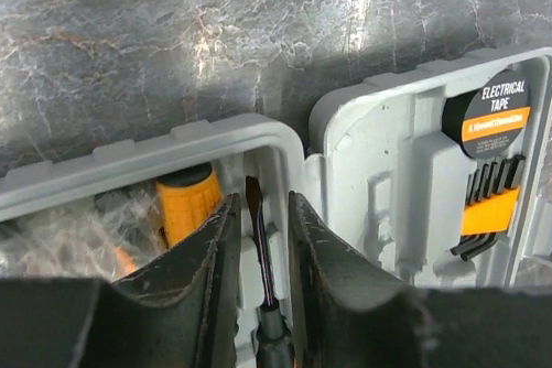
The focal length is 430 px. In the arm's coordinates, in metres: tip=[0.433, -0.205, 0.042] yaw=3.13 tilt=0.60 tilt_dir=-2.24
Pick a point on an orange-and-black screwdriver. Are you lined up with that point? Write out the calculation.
Orange-and-black screwdriver: at (276, 364)
Going straight down, the gripper lands at: (254, 196)
Gap right in the picture: about 0.010 m
Gap up in the picture: about -0.092 m
Picture right, in the arm's axes = (cos(yaw), sin(yaw)) = (cos(3.13), sin(3.13)) = (-1.000, 0.012)
Picture up, in the arm's axes = (-sin(yaw), cos(yaw)) = (-0.012, -1.000)
Move = gap right * picture right + gap up * picture up = 0.010 * (-1.000, 0.012) + (-0.092) * (-0.012, -1.000) = (-0.009, 0.092) m
Target = tip + move = (0.433, -0.205) + (-0.009, 0.092) = (0.424, -0.113) m
Distance to move = sqrt((-0.009)^2 + 0.092^2) = 0.092 m
Lined up (within 0.02 m)? 0.092 >= 0.02, so no
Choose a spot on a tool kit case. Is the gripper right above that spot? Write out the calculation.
Tool kit case: at (388, 173)
Going straight down, the gripper lands at: (254, 196)
Gap right in the picture: about 0.070 m
Gap up in the picture: about -0.011 m, ignoring height (the point only appears above the landing spot because of the viewpoint)
Picture right, in the arm's axes = (cos(yaw), sin(yaw)) = (cos(3.13), sin(3.13)) = (-1.000, 0.012)
Picture up, in the arm's axes = (-sin(yaw), cos(yaw)) = (-0.012, -1.000)
Move = gap right * picture right + gap up * picture up = 0.070 * (-1.000, 0.012) + (-0.011) * (-0.012, -1.000) = (-0.070, 0.012) m
Target = tip + move = (0.433, -0.205) + (-0.070, 0.012) = (0.363, -0.193) m
Distance to move = sqrt((-0.070)^2 + 0.012^2) = 0.071 m
Lined up (within 0.02 m)? 0.071 >= 0.02, so no
